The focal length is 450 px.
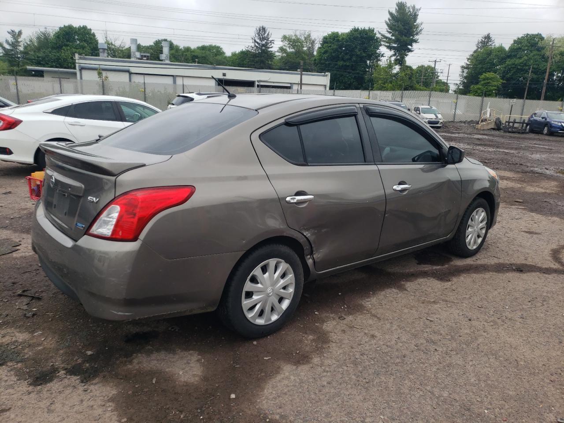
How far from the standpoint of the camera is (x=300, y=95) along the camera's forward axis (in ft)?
12.6

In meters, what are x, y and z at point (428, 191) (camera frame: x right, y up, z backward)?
(1.36, 0.19, -4.17)

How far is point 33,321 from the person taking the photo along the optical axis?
10.9ft

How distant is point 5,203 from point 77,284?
4.87m

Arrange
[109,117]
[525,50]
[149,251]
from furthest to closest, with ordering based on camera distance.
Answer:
[525,50], [109,117], [149,251]

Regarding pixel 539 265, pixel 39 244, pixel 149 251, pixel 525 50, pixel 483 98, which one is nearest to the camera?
pixel 149 251

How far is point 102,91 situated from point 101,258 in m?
28.3

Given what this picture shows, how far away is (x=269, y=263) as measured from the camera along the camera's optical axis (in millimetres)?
3084

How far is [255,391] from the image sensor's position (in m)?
2.65

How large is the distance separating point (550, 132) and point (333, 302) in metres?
30.5

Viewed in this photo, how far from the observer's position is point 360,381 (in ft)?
9.12

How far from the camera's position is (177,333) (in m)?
3.26

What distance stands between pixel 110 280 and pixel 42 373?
0.79m

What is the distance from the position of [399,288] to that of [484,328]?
0.89m

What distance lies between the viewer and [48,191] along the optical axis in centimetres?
321

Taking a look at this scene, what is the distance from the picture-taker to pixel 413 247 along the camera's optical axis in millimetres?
4277

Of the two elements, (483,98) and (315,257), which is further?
(483,98)

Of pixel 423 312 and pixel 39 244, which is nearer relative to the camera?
pixel 39 244

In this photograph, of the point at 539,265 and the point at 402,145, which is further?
the point at 539,265

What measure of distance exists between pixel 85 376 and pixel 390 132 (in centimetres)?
307

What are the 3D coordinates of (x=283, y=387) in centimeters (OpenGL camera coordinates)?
(1, -106, -269)

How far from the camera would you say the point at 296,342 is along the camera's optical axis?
3.20m

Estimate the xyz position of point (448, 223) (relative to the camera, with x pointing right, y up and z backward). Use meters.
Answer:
(1.69, -0.12, -4.56)
